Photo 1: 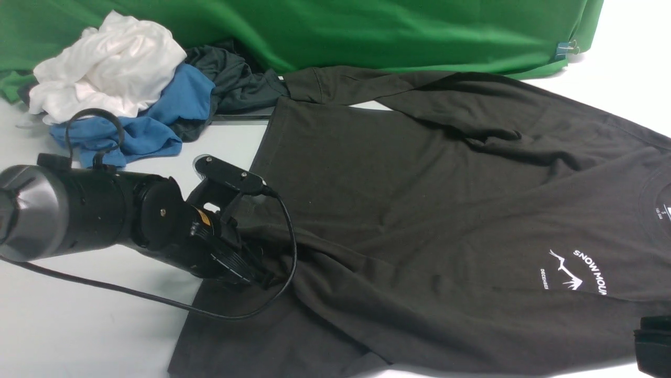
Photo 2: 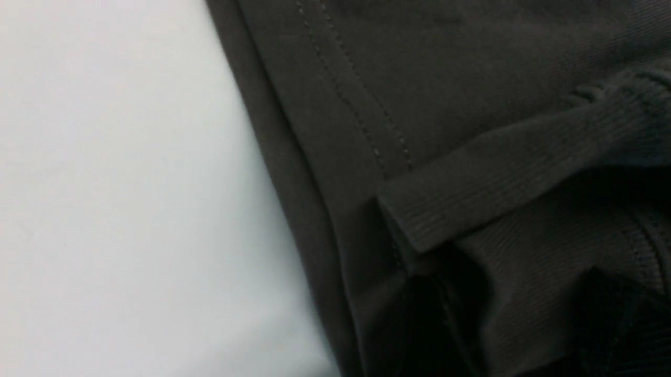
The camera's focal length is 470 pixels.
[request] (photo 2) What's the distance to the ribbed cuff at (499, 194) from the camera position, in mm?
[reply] 113
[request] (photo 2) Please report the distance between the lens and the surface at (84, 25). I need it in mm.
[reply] 128
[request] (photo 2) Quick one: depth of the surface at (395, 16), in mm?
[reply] 144
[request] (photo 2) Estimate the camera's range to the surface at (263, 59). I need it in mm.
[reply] 140
